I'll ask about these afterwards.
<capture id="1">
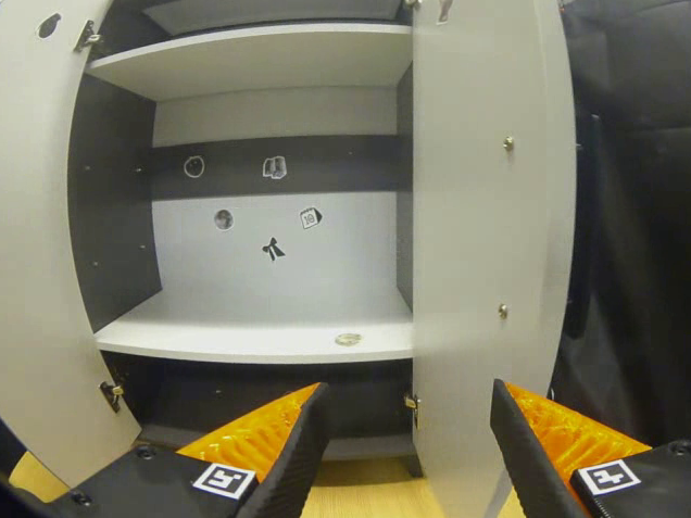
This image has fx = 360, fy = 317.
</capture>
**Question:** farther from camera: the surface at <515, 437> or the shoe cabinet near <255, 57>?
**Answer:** shoe cabinet near <255, 57>

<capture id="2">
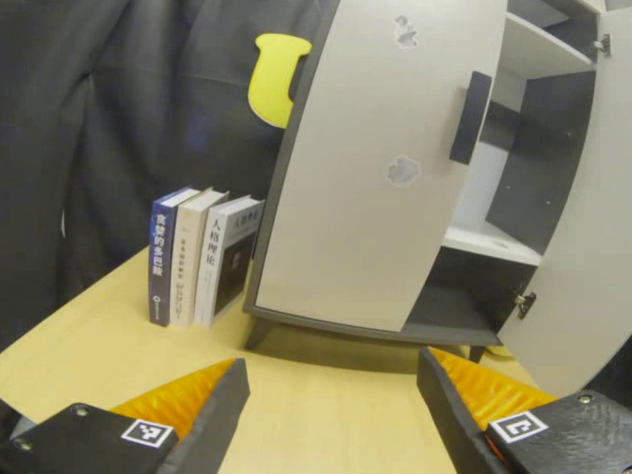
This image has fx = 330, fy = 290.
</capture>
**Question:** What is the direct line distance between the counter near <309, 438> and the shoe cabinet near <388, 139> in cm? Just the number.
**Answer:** 54

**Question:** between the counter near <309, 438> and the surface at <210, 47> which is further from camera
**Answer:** surface at <210, 47>

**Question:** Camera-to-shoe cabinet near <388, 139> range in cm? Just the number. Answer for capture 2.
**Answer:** 42

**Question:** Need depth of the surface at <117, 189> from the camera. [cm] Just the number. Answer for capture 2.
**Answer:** 84

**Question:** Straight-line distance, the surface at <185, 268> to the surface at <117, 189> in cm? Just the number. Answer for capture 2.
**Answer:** 53

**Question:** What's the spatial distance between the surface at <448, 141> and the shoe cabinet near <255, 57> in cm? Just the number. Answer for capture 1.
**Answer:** 35

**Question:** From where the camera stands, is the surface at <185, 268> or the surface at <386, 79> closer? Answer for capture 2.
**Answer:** surface at <386, 79>

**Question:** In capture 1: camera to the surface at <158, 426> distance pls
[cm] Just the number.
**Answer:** 48

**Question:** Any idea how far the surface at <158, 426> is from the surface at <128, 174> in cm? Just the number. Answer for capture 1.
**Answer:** 49

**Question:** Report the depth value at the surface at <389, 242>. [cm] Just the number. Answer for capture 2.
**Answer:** 48

